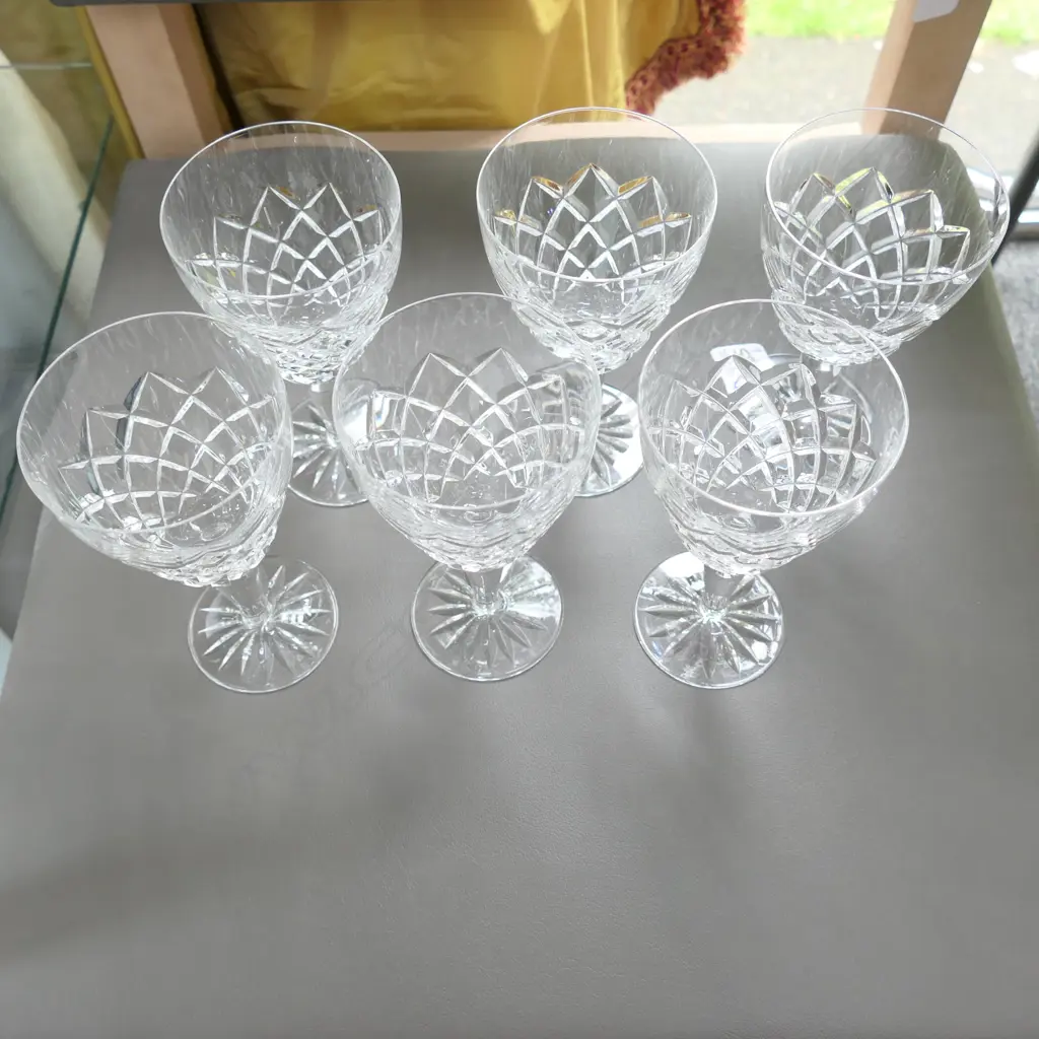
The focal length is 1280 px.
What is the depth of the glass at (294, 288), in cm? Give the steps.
Edge pixels: (306, 121), (306, 502)
Physical span ≈ 14.6 cm
Apparent span = 502 - 121 = 381 px
Distance from the camera = focal length × physical span / apparent span = 1280 × 14.6 / 381 = 49.0 cm
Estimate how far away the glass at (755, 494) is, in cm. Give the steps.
Edge pixels: (755, 300), (755, 680)
Physical span ≈ 13.4 cm
Apparent span = 680 - 300 = 380 px
Distance from the camera = focal length × physical span / apparent span = 1280 × 13.4 / 380 = 45.1 cm
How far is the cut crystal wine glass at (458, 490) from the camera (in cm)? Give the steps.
Edge pixels: (468, 292), (468, 681)
Physical span ≈ 13.7 cm
Apparent span = 681 - 292 = 389 px
Distance from the camera = focal length × physical span / apparent span = 1280 × 13.7 / 389 = 45.1 cm
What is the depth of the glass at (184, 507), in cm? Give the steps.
Edge pixels: (63, 351), (335, 639)
Physical span ≈ 13.9 cm
Apparent span = √((335 - 63)² + (639 - 351)²) = 396 px
Distance from the camera = focal length × physical span / apparent span = 1280 × 13.9 / 396 = 44.9 cm
